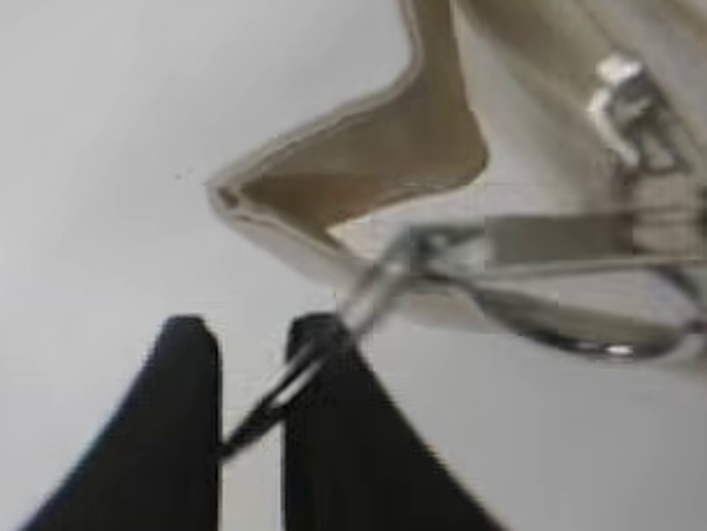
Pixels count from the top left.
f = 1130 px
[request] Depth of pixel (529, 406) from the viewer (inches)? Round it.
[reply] 8
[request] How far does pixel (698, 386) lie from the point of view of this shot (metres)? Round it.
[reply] 0.20
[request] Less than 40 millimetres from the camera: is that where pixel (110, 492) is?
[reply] Nope
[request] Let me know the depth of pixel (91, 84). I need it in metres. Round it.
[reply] 0.24
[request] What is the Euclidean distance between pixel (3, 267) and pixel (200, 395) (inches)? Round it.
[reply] 6
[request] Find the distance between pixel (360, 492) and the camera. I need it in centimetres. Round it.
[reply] 9
